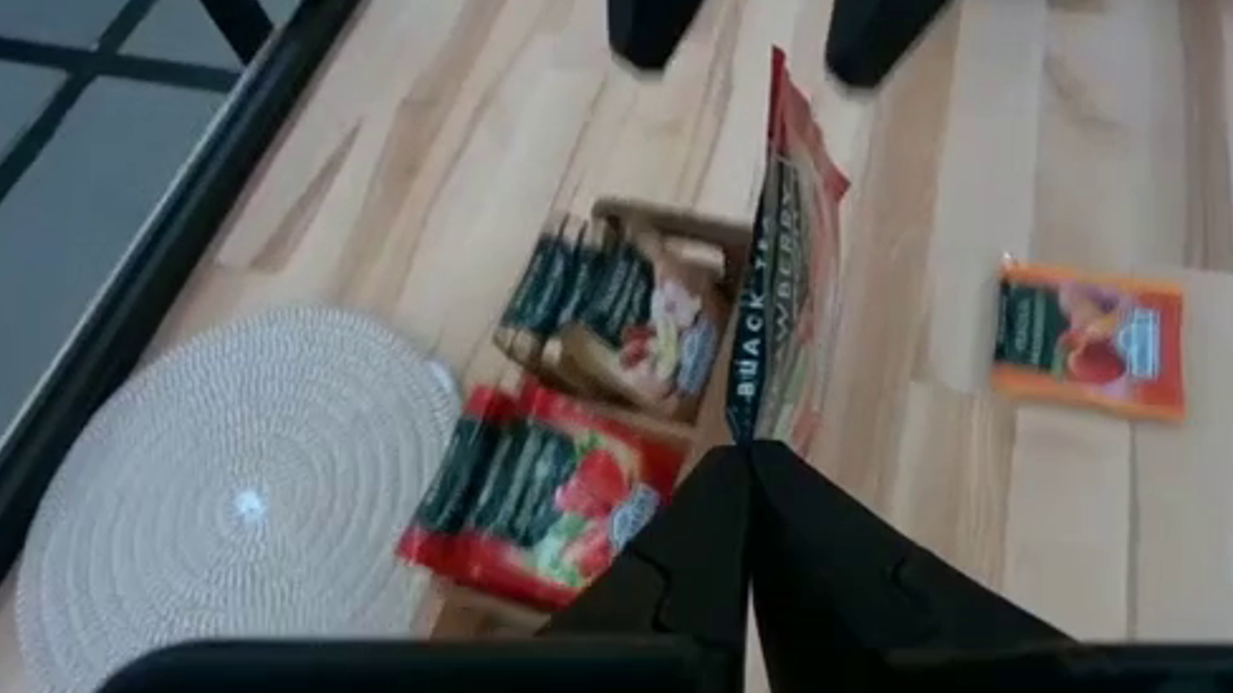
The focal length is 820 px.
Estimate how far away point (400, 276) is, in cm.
40.2
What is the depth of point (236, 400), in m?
0.37
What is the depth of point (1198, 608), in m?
0.29
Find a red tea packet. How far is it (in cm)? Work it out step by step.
Location: (1090, 325)
Opposite edges: (999, 329), (1182, 353)
Span in the image = √((1182 − 999)² + (353 − 329)²) = 185 px
True span ≈ 7.3 cm
Depth = focal length × true span / span in the image = 820 × 7.3 / 185 = 32.4 cm
